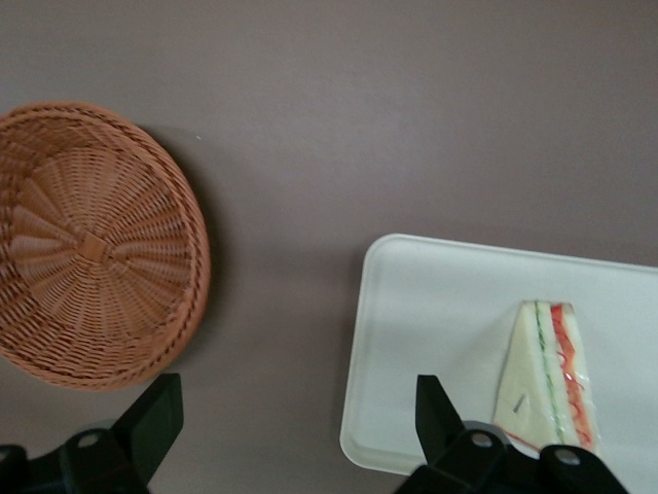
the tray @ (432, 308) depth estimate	0.416 m.
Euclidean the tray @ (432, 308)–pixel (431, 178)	0.133 m.
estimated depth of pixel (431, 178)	0.397 m.
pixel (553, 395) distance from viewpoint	0.339 m.
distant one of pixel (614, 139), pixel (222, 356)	Pixel (222, 356).
